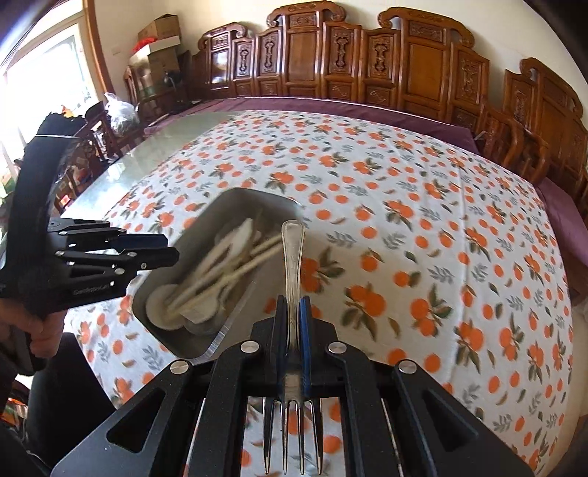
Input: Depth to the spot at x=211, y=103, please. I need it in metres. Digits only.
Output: 1.349
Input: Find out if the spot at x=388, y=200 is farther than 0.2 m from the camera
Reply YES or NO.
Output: YES
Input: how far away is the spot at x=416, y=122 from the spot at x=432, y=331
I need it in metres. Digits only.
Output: 1.002
